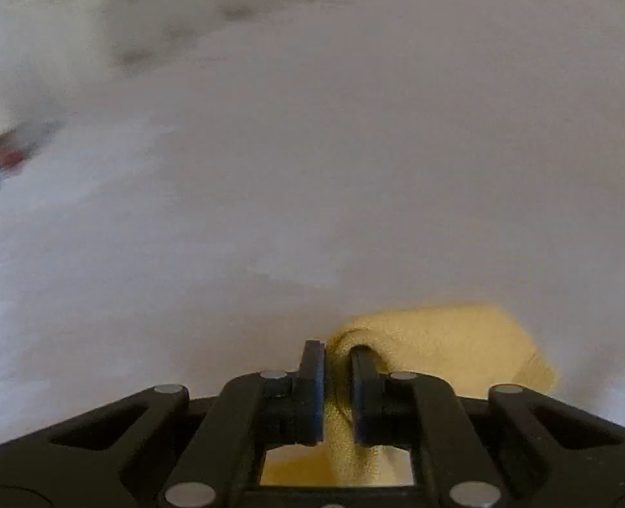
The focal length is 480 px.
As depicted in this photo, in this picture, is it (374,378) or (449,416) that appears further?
(374,378)

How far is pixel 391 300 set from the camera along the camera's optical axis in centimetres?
31.0

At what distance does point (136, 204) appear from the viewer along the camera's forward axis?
0.588 meters

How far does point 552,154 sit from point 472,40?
264 millimetres

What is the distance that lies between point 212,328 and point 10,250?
50.4 cm

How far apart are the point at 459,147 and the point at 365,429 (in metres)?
0.352

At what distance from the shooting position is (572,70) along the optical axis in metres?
0.418

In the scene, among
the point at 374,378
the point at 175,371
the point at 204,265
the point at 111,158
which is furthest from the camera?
the point at 111,158

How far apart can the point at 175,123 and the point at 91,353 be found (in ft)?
1.529

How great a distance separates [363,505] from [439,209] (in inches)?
12.65

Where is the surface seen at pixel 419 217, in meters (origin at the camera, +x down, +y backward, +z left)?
(-0.028, -0.362, -0.082)

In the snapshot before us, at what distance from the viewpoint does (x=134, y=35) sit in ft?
3.560

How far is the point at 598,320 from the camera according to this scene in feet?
0.756

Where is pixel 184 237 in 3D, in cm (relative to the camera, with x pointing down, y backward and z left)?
(-1.7, -47.8, 12.9)

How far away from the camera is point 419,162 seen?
0.414m

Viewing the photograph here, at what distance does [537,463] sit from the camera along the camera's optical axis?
0.063 meters

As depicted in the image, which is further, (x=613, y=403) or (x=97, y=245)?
(x=97, y=245)

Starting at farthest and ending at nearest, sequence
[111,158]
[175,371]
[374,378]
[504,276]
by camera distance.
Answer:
[111,158] > [175,371] > [504,276] > [374,378]

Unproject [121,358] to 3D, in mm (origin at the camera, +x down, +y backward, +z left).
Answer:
(85, -367, 156)

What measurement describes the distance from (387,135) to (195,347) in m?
0.276

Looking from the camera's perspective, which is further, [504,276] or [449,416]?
[504,276]

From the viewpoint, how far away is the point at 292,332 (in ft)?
1.058

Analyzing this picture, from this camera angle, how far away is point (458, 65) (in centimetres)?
50.9
